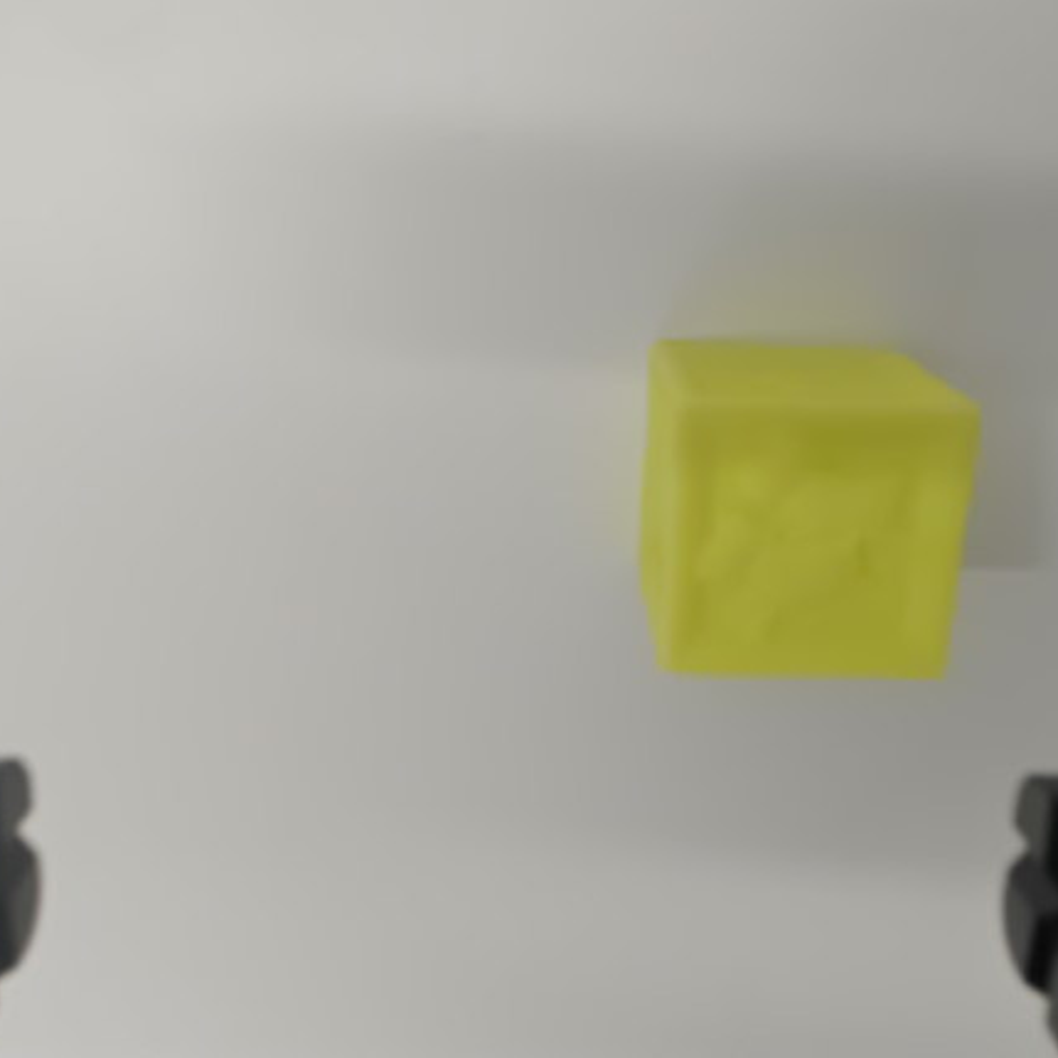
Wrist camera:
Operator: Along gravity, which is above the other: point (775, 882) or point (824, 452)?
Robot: Point (824, 452).
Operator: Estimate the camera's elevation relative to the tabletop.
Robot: Approximately 27 centimeters.
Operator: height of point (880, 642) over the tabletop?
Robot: Approximately 5 centimeters.
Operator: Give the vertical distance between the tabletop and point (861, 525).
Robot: Approximately 5 centimeters.
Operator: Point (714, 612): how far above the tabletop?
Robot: Approximately 5 centimeters.
